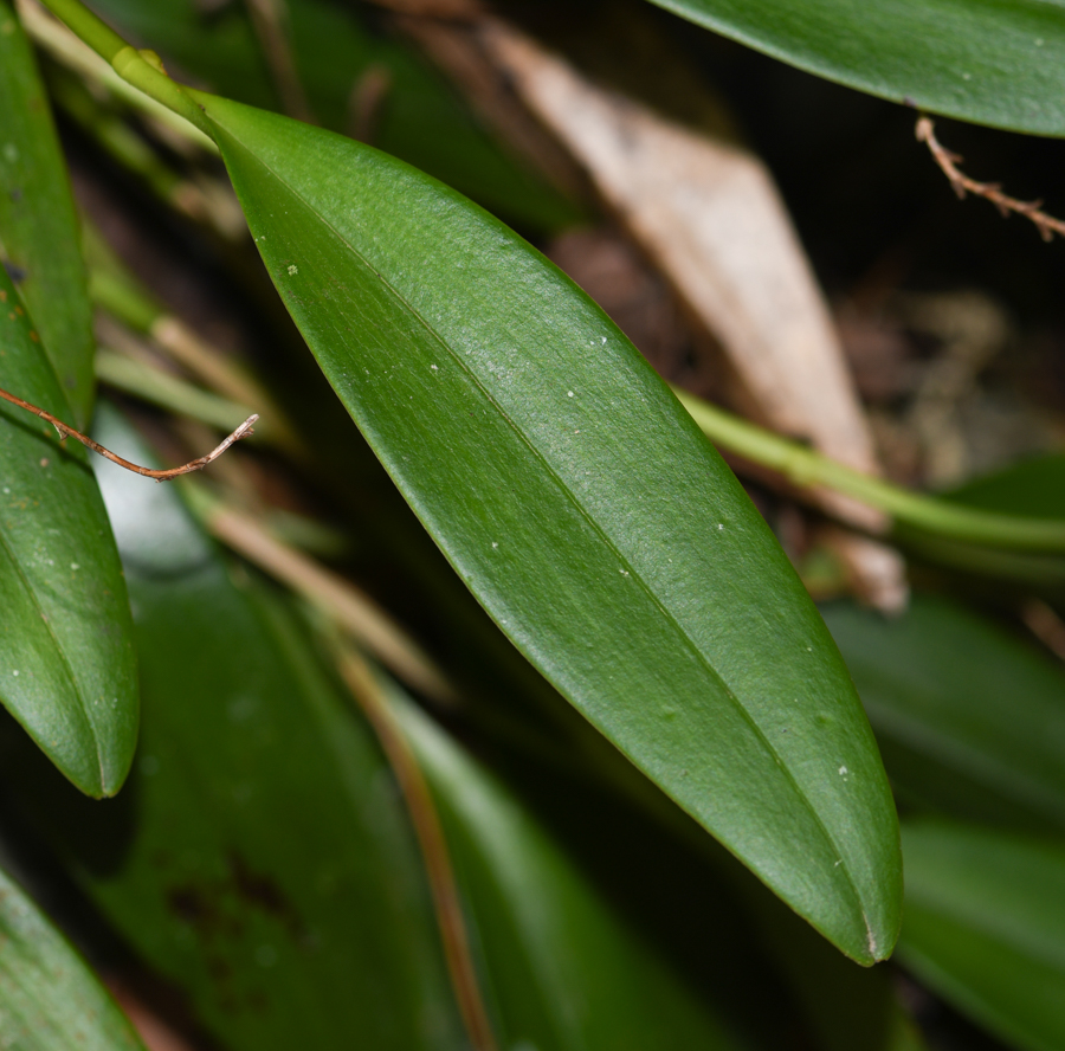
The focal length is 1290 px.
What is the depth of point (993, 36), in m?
0.100
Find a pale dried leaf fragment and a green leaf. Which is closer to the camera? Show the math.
Pale dried leaf fragment: at (721, 266), depth ≈ 14.6 cm
Green leaf: at (581, 508), depth ≈ 9.1 cm
Compare the depths: 9.1 < 14.6
Closer to the camera: green leaf
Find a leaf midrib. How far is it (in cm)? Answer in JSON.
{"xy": [580, 509], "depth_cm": 9.1}
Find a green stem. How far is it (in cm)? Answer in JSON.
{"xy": [170, 393], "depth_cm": 13.3}
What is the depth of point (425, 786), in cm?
14.2
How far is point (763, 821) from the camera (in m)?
0.088
